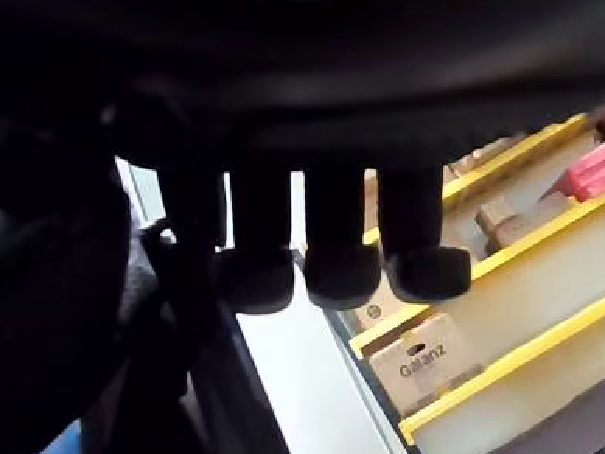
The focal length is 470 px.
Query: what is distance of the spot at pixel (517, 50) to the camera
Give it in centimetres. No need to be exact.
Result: 6 centimetres
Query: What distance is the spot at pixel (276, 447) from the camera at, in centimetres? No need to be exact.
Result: 9 centimetres
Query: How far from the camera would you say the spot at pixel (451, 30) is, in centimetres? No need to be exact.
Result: 5 centimetres
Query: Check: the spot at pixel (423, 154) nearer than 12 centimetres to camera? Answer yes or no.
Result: yes
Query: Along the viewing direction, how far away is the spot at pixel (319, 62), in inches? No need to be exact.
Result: 2 inches
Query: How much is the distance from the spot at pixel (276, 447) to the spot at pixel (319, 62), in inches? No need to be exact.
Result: 3 inches
